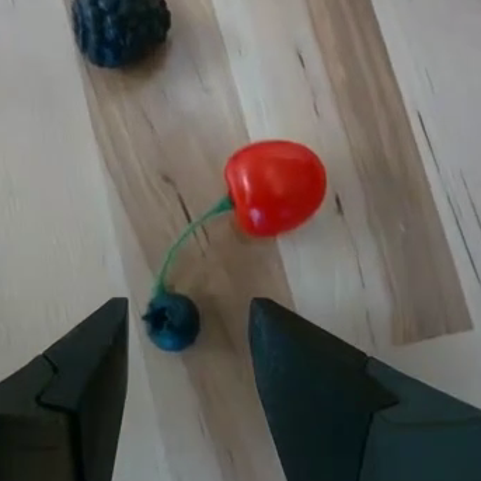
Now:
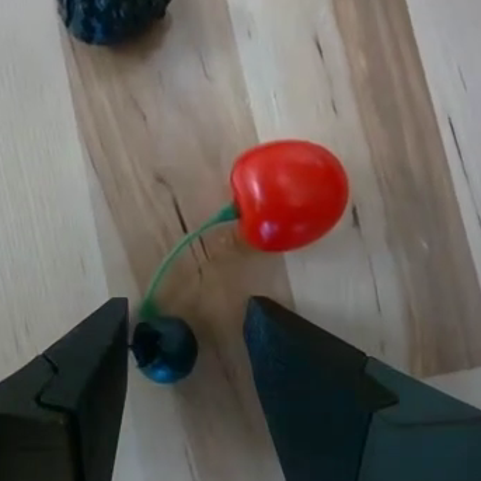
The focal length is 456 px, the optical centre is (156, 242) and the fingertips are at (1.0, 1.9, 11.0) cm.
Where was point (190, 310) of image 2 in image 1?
[196, 287]
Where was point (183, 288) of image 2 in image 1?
[189, 268]
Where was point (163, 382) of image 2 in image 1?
[170, 350]
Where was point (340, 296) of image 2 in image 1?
[327, 273]
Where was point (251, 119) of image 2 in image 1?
[244, 124]
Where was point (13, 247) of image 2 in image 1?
[44, 242]
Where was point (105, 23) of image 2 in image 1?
[115, 49]
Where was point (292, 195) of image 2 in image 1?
[276, 186]
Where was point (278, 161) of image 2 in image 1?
[263, 158]
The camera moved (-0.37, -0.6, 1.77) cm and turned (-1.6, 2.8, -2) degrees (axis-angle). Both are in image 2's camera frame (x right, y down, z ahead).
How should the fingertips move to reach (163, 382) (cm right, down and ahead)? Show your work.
Match in image 1: (170, 350)
Lens distortion: small
Without the rotation = (170, 350) rotated by (1.6, -2.8, 2) degrees = (144, 337)
Disparity in y = 337 - 382 = -45 px
Pixels from centre = 337 - 242 = 95 px
Depth = (focal length * move down - pixels from centre * move ahead) / disparity = (456 * (-0.6) - 95 * 1.77) / (-45) = (-273.6 - 168.15) / (-45) = -441.75 / (-45) = 9.8 cm
Right of the camera = (x - centre x) * depth / focal length = (163 - 156) * 9.8 / 456 = 0.2 cm
Down from the camera = (y - centre y) * depth / focal length = (382 - 242) * 9.8 / 456 = 3.0 cm
From the fingertips = (right, down, depth) - fingertips = (0.2, 3.0, 9.8) - (1.0, 1.9, 11.0) = (-0.8, 1.1, -1.2) cm
Between the fingers? yes
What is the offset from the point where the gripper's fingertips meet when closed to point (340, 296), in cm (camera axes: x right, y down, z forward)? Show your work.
Match in image 1: (327, 273)
Lens distortion: small
Without the rotation = (327, 273) rotated by (1.6, -2.8, 2) degrees = (301, 265)
Disparity in x = 301 - 340 = -39 px
Pixels from centre = 301 - 156 = 145 px
Depth = (focal length * move right - pixels from centre * move ahead) / disparity = (456 * (-0.37) - 145 * 1.77) / (-39) = (-168.72 - 256.65) / (-39) = -425.37 / (-39) = 10.9 cm
Right of the camera = (x - centre x) * depth / focal length = (340 - 156) * 10.9 / 456 = 4.4 cm
Down from the camera = (y - centre y) * depth / focal length = (296 - 242) * 10.9 / 456 = 1.3 cm
From the fingertips = (right, down, depth) - fingertips = (4.4, 1.3, 10.9) - (1.0, 1.9, 11.0) = (3.4, -0.6, -0.1) cm
Between the fingers? maybe
